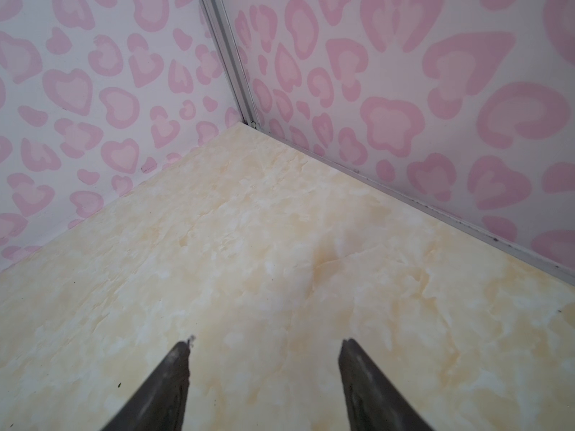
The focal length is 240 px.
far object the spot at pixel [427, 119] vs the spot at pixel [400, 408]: The spot at pixel [427, 119].
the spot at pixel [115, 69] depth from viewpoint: 0.420 metres.
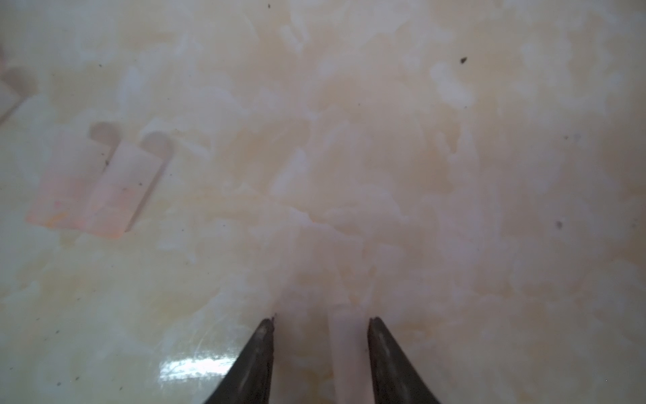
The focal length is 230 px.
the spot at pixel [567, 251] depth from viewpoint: 0.107 metres.
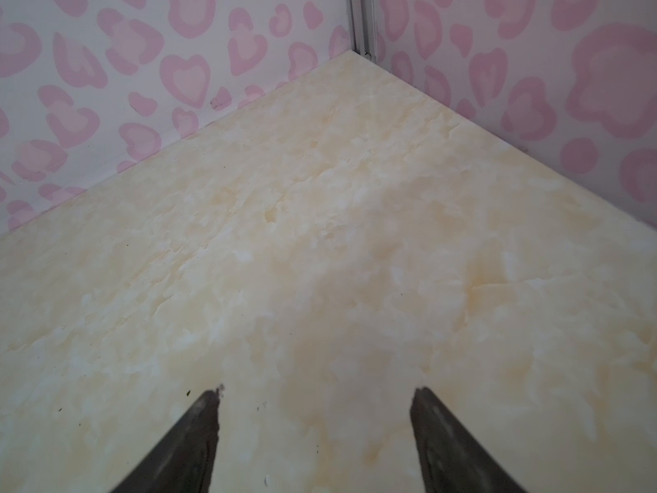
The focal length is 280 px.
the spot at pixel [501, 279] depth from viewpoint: 0.215 metres.
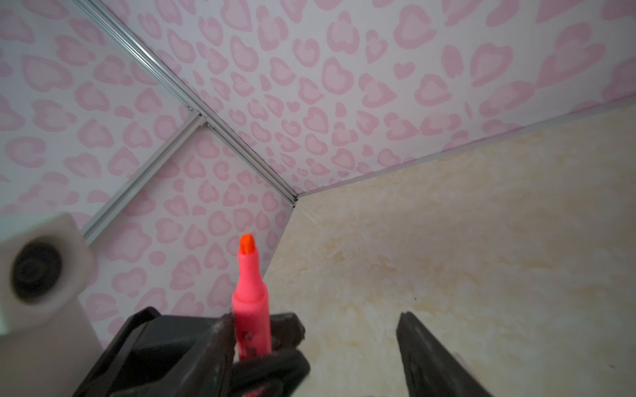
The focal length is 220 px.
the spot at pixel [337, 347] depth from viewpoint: 0.384 metres.
